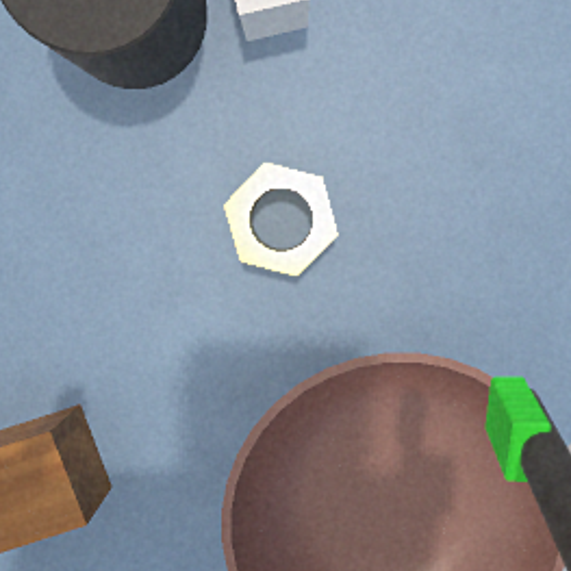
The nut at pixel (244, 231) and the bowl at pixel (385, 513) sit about 11.2 centimeters from each other.
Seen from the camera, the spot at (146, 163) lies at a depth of 22.0 centimeters.
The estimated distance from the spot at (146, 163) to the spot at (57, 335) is 6.7 centimeters.
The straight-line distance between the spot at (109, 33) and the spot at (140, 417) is 12.8 centimeters.
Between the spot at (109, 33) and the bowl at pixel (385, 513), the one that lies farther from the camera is the bowl at pixel (385, 513).
